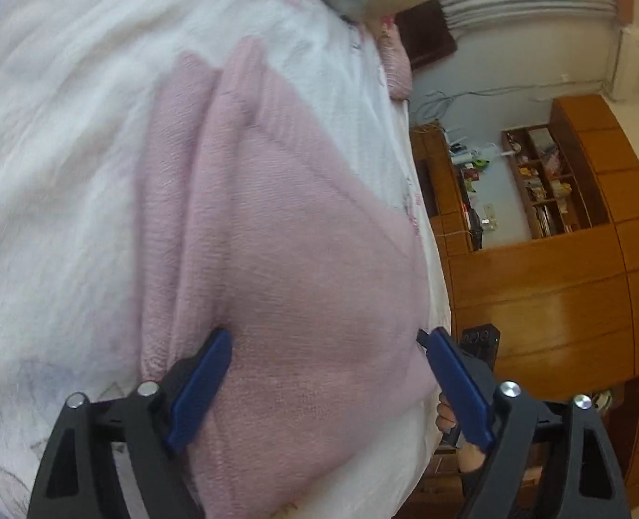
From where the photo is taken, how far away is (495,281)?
170.7cm

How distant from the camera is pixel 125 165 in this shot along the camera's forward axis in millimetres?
100

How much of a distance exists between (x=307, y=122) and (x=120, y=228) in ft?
0.508

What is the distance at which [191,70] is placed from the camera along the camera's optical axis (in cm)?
12.9

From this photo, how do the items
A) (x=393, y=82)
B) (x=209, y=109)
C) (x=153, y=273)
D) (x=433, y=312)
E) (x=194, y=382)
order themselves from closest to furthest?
(x=194, y=382), (x=153, y=273), (x=209, y=109), (x=433, y=312), (x=393, y=82)

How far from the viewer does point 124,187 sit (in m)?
0.100

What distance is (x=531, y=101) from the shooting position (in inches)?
68.46

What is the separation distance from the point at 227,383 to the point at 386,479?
31.9 cm

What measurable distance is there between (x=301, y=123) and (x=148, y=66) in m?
0.117

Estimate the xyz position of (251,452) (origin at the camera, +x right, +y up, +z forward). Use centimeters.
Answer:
(-3.4, -9.3, 11.2)

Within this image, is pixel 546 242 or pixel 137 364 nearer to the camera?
pixel 137 364

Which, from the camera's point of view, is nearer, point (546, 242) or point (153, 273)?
point (153, 273)

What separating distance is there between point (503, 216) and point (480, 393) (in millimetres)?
2864

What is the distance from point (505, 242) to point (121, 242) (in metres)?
2.819

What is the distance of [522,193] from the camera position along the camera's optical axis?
2.157 meters

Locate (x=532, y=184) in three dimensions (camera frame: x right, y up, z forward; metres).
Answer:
(1.975, 0.701, 2.041)

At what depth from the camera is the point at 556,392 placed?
1263 millimetres

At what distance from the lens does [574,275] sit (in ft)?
4.494

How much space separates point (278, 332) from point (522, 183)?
2863 millimetres

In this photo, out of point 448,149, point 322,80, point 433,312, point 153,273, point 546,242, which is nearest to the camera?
point 153,273

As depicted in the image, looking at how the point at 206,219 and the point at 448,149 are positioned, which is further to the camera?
the point at 448,149

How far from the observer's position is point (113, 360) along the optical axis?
84 millimetres

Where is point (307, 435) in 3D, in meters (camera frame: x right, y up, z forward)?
(-0.008, -0.108, 0.150)
